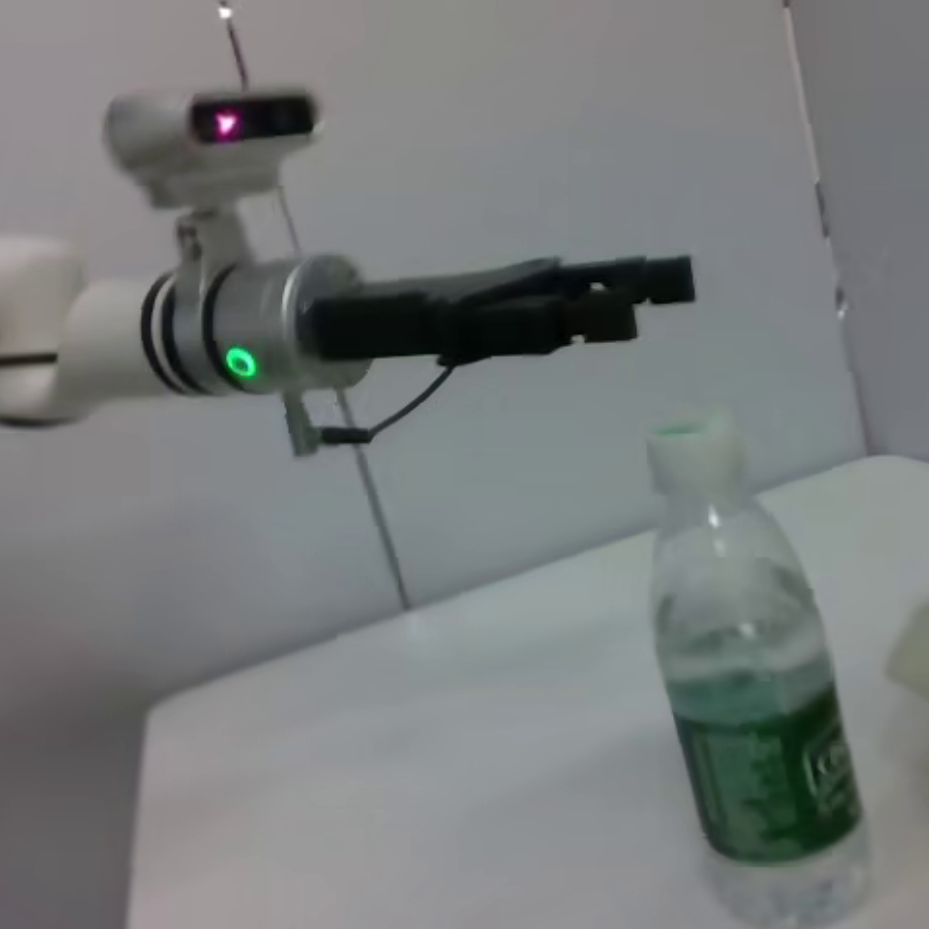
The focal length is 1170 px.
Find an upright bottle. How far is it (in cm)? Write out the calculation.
Pixel: (753, 722)
Opposite edges: (668, 695), (829, 654)
Size in the image = sqrt((829 - 668)^2 + (695 - 654)^2) = 166 px
True size: about 5.7 cm
Depth = focal length * true size / size in the image = 1170 * 5.7 / 166 = 40.2 cm
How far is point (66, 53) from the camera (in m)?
0.741
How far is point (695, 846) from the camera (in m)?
0.479
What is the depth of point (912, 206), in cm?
83.3
